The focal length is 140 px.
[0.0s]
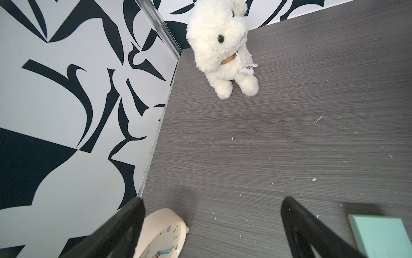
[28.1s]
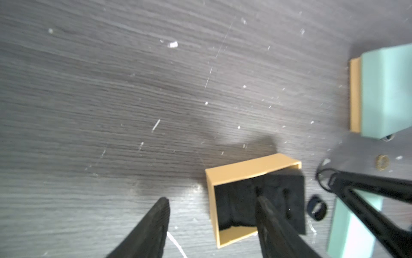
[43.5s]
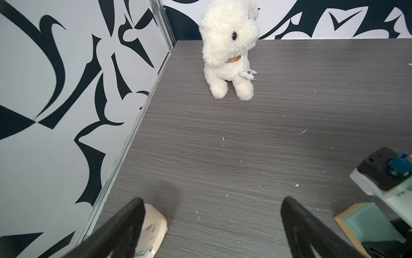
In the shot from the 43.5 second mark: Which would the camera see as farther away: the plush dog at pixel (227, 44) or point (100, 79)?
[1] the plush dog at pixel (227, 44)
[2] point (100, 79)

[2]

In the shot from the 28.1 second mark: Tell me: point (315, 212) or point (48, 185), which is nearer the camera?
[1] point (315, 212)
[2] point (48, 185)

[2]

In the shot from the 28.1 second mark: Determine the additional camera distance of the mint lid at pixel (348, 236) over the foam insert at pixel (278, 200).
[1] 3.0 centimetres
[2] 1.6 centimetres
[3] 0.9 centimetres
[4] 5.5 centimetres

[4]

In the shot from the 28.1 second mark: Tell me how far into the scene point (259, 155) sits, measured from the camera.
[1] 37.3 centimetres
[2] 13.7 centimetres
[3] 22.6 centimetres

[2]

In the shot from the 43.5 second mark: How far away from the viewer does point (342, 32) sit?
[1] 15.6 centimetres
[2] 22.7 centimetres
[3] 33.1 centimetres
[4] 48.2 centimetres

[4]

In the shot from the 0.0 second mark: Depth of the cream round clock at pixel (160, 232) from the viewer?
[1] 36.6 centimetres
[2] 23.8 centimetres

[2]

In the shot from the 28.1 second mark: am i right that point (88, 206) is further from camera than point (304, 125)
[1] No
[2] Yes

[1]

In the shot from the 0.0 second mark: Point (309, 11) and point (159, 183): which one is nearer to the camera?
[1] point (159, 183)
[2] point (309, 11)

[1]

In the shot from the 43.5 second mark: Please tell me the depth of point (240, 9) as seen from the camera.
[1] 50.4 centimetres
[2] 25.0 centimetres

[2]

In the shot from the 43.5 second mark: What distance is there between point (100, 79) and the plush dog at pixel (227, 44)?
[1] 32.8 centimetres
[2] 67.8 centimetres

[1]

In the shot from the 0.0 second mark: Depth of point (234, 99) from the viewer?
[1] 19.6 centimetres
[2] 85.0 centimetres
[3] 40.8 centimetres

[3]

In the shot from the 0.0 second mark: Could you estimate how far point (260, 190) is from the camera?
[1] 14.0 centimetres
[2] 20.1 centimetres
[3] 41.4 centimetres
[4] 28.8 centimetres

[4]

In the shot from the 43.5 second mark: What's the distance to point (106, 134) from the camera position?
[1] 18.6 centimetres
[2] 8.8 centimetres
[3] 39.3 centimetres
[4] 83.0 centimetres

[3]

